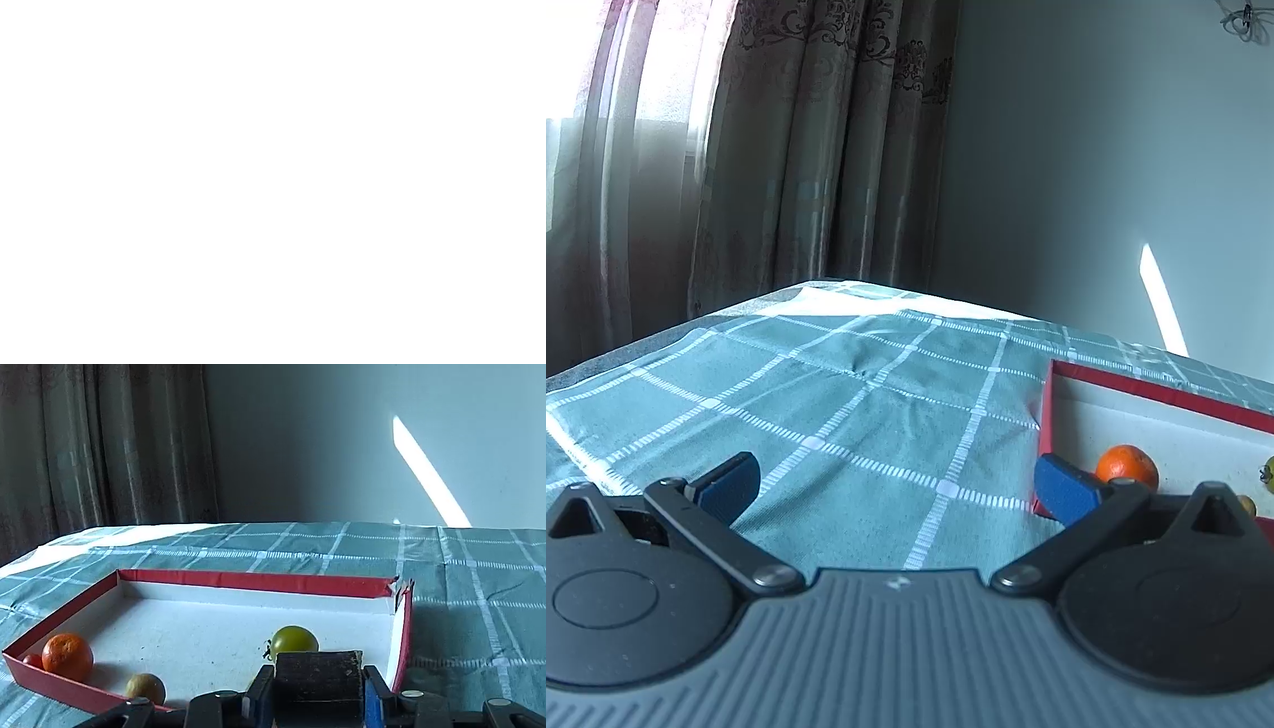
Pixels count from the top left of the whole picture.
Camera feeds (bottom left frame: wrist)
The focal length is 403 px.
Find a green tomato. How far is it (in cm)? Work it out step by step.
Location: (293, 638)
Opposite edges: (269, 646), (314, 635)
Size in the image = √((314 - 269)² + (646 - 635)²) = 46 px
Real size ≈ 3.4 cm
Distance from the camera = focal length × real size / size in the image = 403 × 3.4 / 46 = 29.8 cm
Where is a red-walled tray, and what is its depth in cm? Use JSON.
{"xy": [264, 583], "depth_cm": 38.6}
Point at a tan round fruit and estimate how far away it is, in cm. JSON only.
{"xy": [145, 686], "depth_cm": 24.2}
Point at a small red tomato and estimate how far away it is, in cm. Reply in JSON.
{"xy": [33, 661], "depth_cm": 26.6}
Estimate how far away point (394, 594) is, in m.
0.359
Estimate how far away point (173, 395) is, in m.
1.184
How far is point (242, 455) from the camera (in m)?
1.312
